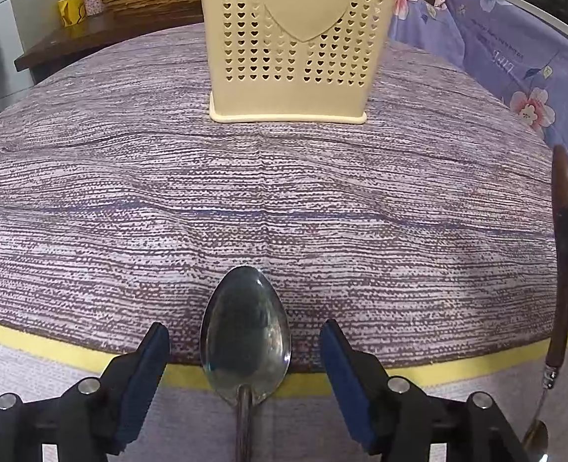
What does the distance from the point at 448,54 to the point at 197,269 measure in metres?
0.868

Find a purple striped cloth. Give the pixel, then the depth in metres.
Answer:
(145, 192), 0.169 metres

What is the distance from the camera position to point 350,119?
0.793 feet

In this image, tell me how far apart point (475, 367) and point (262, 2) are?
0.800ft

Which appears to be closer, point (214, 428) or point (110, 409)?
point (110, 409)

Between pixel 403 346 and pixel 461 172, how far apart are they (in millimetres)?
167

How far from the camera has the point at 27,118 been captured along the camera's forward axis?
0.229 meters

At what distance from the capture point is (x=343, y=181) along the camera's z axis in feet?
0.627

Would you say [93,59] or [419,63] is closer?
[93,59]

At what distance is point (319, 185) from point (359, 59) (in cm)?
10.9

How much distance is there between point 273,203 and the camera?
17.6 centimetres

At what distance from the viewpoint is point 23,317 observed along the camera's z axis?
0.111m

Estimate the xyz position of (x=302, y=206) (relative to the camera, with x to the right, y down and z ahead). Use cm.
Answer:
(1.1, -1.4, 17.5)

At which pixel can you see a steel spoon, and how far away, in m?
[245,346], 0.108 m

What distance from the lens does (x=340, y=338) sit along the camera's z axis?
3.99 inches

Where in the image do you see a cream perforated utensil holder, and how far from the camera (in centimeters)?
(288, 34), 17.8 centimeters

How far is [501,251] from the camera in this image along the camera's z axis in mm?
174

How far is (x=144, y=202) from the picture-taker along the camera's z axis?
0.162 m

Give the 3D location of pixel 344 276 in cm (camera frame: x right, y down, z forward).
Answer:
(3.0, 2.2, 14.9)
